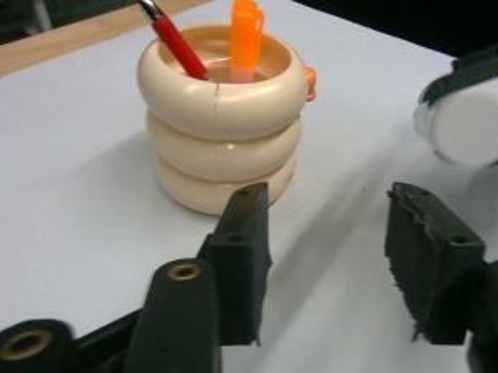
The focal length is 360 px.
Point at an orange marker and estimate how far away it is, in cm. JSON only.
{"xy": [243, 61], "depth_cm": 23.1}
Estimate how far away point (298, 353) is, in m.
0.198
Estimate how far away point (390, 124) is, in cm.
36.9
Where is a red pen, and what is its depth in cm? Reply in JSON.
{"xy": [169, 34], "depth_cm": 20.9}
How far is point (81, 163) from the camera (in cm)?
27.3
